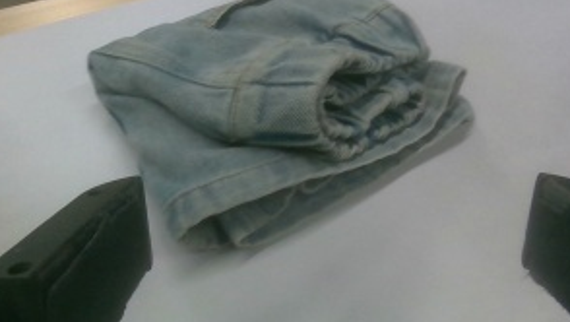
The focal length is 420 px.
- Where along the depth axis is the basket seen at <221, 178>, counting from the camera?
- I'd need a view that shows the basket, and this one doesn't.
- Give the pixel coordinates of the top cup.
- I can't tell, because I don't see any top cup.
